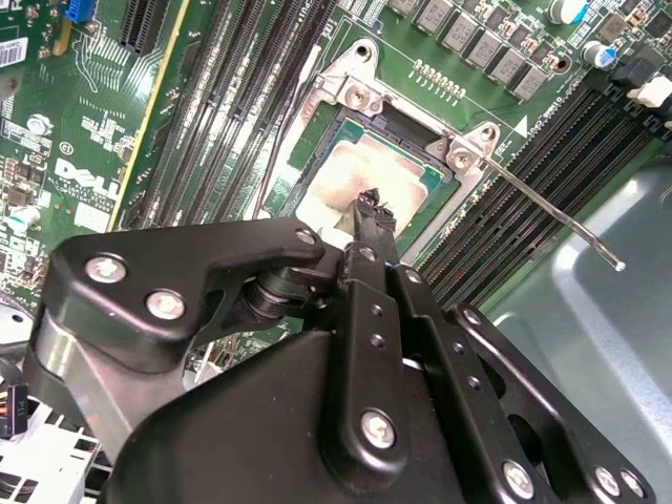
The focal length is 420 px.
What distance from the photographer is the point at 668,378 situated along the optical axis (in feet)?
0.427

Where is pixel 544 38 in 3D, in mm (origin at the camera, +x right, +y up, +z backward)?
(71, 72, -139)

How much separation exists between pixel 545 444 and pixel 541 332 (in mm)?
95

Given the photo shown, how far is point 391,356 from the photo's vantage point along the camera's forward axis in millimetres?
81

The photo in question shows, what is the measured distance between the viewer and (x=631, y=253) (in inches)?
6.32

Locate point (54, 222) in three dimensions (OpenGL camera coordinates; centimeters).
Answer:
(-12.3, 1.2, -18.1)

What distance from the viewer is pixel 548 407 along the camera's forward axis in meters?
0.096

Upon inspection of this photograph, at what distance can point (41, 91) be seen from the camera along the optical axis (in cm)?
15.0

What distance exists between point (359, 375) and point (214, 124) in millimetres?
118

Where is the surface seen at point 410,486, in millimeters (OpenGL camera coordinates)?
(12, -37, -64)

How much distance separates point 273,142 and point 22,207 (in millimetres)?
114

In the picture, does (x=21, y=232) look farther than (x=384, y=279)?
Yes

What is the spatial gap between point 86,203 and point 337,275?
12.5 cm

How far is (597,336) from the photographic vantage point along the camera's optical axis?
155 millimetres

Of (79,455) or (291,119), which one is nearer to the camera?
(291,119)

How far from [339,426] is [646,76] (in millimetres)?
144

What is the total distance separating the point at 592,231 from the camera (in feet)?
0.588

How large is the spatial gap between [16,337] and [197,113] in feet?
0.624

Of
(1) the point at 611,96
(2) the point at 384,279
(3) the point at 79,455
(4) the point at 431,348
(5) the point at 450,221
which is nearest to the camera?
(4) the point at 431,348

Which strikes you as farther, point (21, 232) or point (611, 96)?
point (21, 232)

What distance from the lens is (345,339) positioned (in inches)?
3.15

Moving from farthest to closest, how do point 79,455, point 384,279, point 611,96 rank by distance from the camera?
1. point 79,455
2. point 611,96
3. point 384,279

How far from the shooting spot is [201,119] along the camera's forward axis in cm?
15.3
